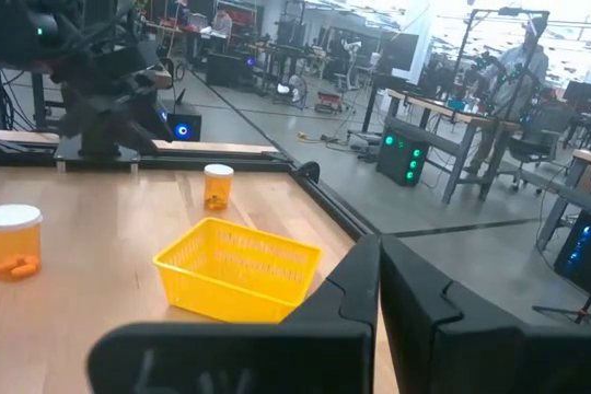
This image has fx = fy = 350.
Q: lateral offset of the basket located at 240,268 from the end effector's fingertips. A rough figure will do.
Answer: Maybe 133 millimetres left.
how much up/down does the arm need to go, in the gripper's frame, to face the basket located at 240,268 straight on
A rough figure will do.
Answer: Shift 184 millimetres down to line up.
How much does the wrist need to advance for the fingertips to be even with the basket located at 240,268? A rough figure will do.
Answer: About 284 millimetres.
